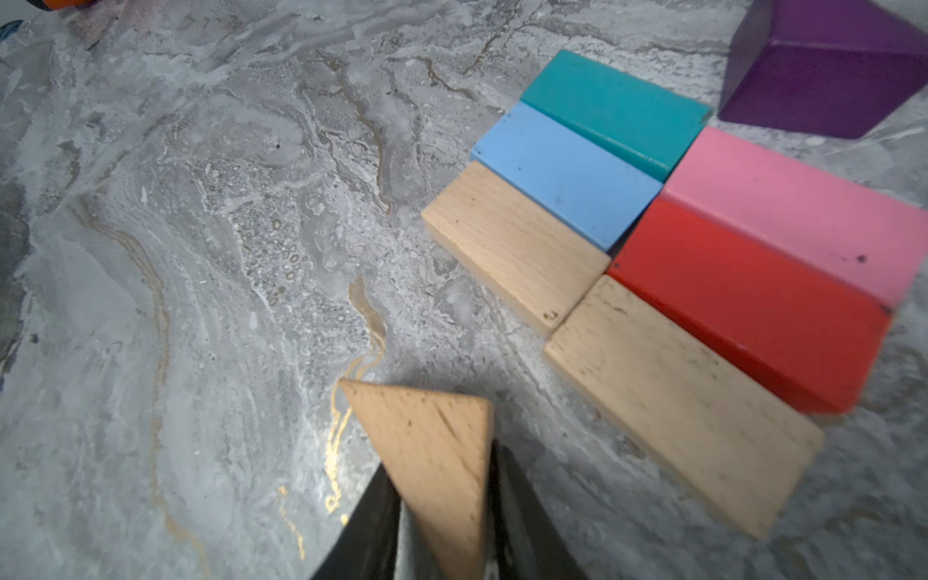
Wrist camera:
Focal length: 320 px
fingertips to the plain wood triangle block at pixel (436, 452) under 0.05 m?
yes
